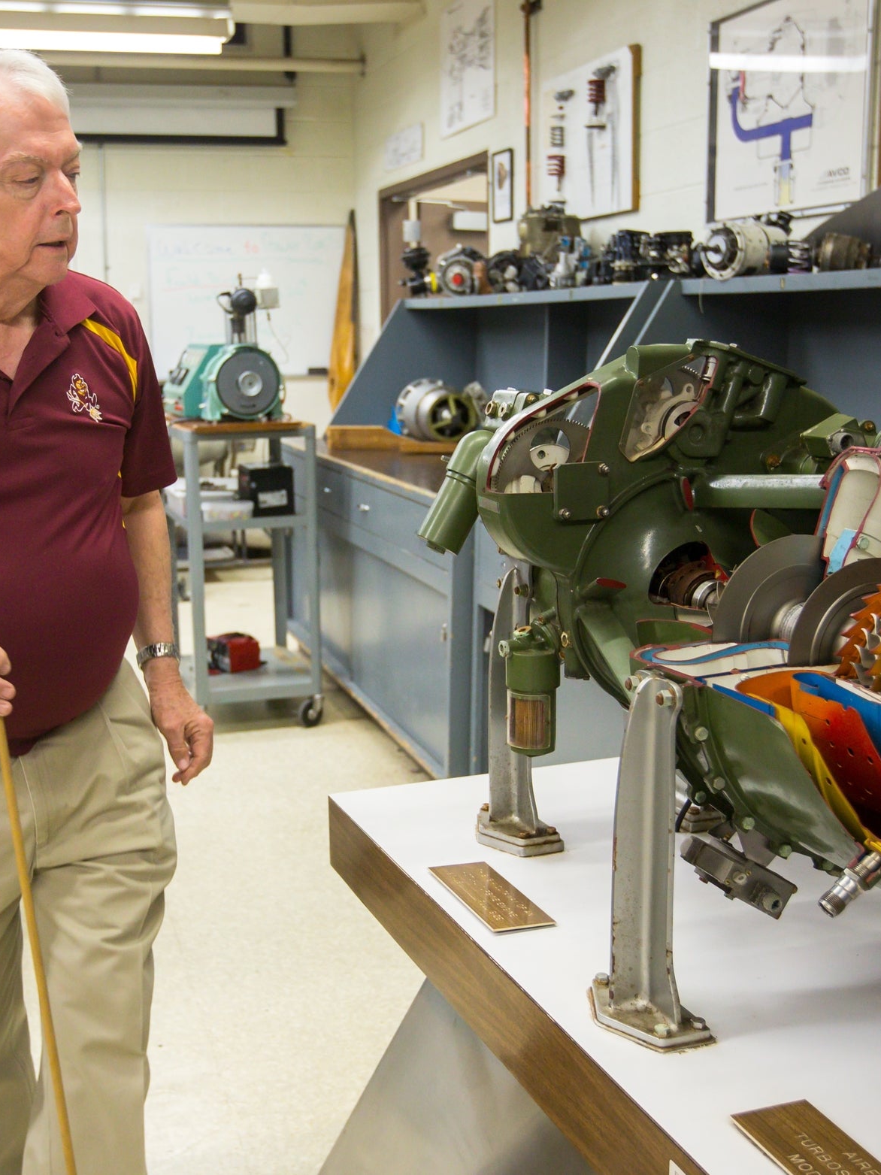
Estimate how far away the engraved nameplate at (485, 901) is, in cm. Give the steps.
Edge pixels: (430, 869), (554, 924)
Actual span ~ 13.9 cm
Apparent span = sqrt((554 - 430)**2 + (924 - 869)**2) = 136 px
Focal length ~ 1270 px
Distance = focal length * actual span / apparent span = 1270 * 13.9 / 136 = 129.8 cm
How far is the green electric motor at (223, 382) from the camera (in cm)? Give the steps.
Edge pixels: (163, 385), (283, 385)
Actual span ~ 37.9 cm
Apparent span = 283 - 163 = 120 px
Distance = focal length * actual span / apparent span = 1270 * 37.9 / 120 = 401.1 cm
